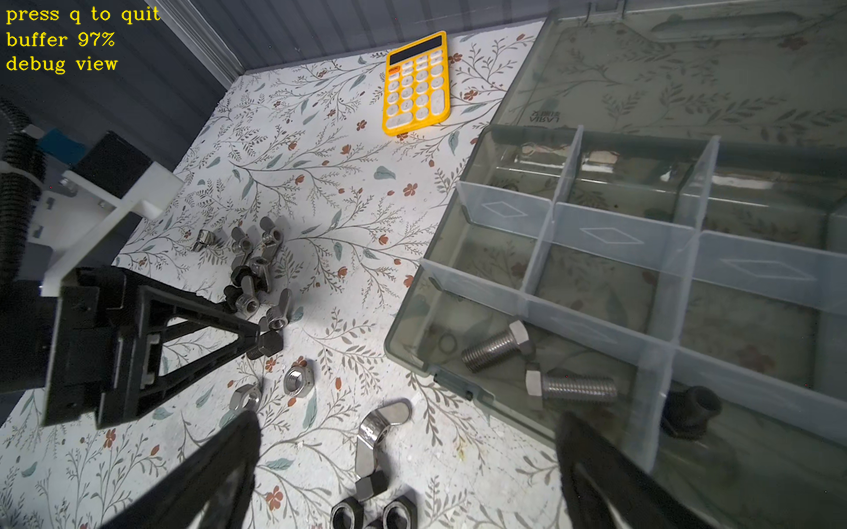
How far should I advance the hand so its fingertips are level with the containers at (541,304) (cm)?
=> 8.3
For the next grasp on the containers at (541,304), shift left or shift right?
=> right
